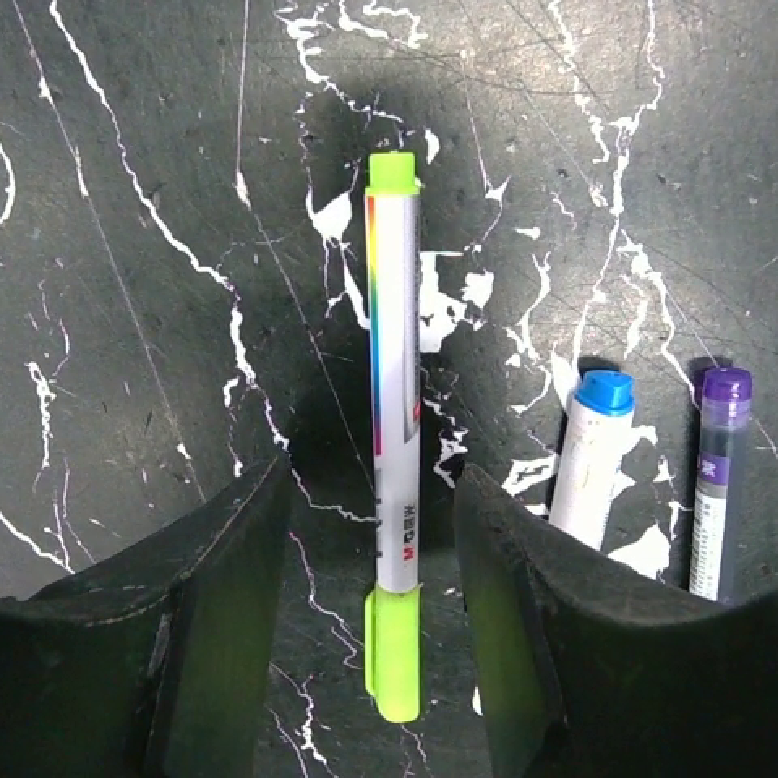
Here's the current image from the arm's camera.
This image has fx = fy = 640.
(1) What distance lies between the blue cap near column 607, row 389 and the tips of the gripper?
Solution: about 5.6 cm
(2) The green cap near column 391, row 166 sideways from the fingers: how far?
Solution: 0.4 cm to the right
(3) Give me the side offset to the marker near column 391, row 214, measured from the fingertips.
Solution: 0.4 cm to the right
(4) In the direction the gripper is pointing, how far off is the green cap near column 391, row 166?
Solution: about 2.9 cm
(5) how far in front of the tool tip is the marker near column 391, row 214, along the approach
Solution: about 2.3 cm
